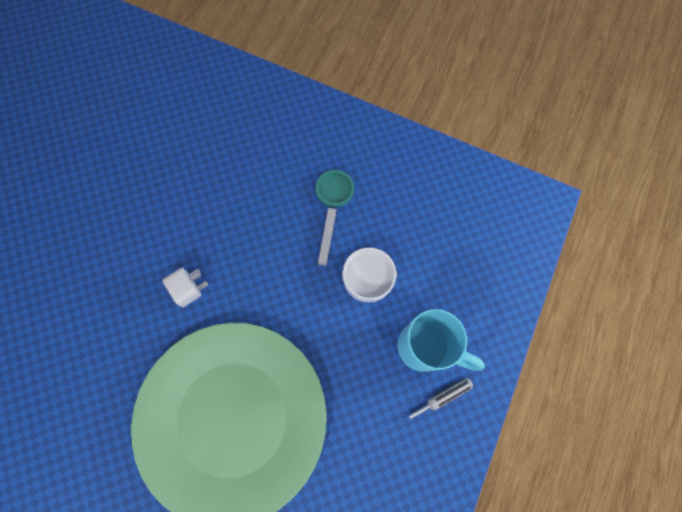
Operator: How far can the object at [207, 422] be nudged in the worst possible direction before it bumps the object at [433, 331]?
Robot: approximately 11.6 centimeters
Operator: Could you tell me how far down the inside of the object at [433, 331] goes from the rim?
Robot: approximately 9.1 centimeters
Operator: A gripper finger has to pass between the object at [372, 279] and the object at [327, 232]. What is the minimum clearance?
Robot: approximately 2.6 centimeters
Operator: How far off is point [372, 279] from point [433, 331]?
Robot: approximately 11.3 centimeters
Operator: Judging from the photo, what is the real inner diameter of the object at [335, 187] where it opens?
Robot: approximately 4.9 centimeters
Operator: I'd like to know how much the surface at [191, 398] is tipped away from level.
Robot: approximately 1 degree
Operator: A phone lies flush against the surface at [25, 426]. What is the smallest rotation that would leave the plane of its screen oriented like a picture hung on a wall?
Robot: approximately 90 degrees
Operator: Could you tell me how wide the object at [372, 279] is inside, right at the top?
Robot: approximately 7.0 centimeters
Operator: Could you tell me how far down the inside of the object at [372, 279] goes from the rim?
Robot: approximately 2.1 centimeters
